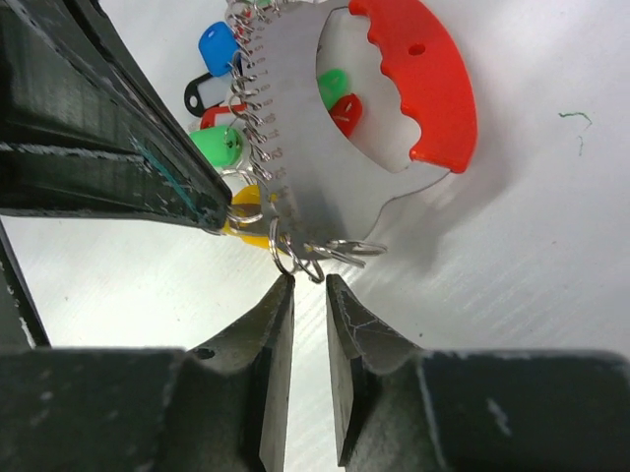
Which side of the red grip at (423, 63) do I nudge, left or right, so it ends up closer to the middle of the image?
A: left B: right

B: right

If a line-scan sensor read this frame column by column starting from the right edge, which would it capture first, the green key at (221, 149) or the red grip?
A: the red grip B: the green key

A: the red grip

Quick one, camera's view: which side of the green key at (221, 149) is farther from the gripper, left or right?
A: left B: right

A: left

